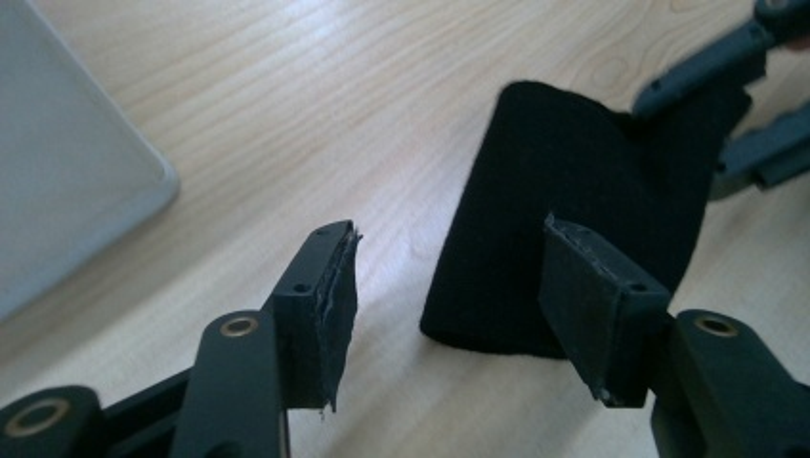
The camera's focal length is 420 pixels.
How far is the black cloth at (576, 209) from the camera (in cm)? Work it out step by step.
Actual span ≈ 6.1 cm
Opposite edges: (471, 169), (691, 254)
Apparent span = √((691 − 471)² + (254 − 169)²) = 236 px
Depth = focal length × actual span ÷ apparent span = 420 × 6.1 ÷ 236 = 10.9 cm
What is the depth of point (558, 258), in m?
0.087
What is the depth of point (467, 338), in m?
0.129
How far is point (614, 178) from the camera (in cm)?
11.0
